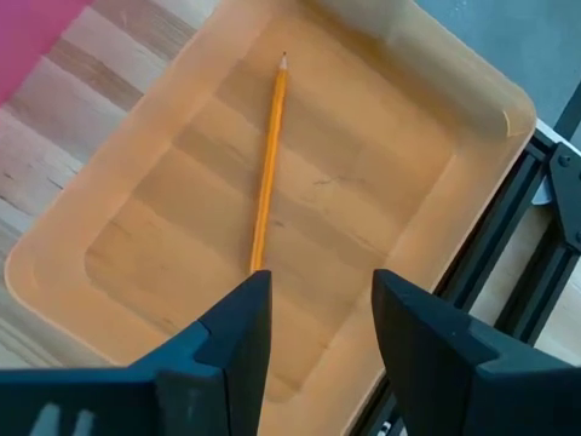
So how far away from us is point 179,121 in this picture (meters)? 0.263
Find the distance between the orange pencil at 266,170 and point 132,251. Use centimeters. 10.3
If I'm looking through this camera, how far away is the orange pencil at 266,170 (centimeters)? 26.7
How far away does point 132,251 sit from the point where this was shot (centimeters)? 25.5
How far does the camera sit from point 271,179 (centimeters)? 26.9
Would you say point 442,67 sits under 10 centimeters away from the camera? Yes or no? No.
